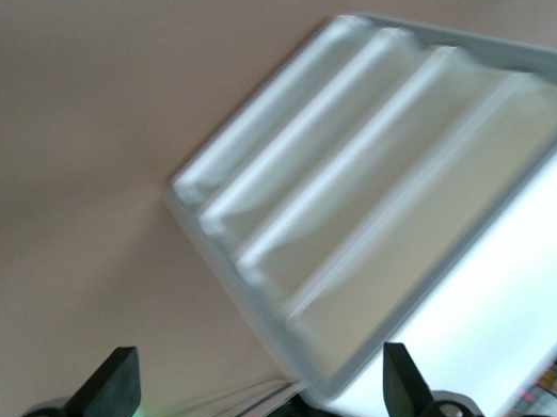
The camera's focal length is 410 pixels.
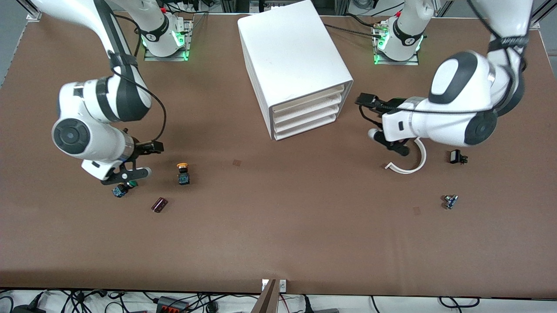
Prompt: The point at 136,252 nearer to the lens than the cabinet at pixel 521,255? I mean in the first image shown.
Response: no

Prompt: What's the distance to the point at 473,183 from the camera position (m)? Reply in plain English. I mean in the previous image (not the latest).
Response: The depth is 0.275 meters.

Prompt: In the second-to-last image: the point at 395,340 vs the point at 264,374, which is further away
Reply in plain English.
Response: Probably the point at 264,374.

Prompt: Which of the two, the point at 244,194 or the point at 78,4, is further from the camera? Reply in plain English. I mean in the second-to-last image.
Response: That's the point at 244,194.

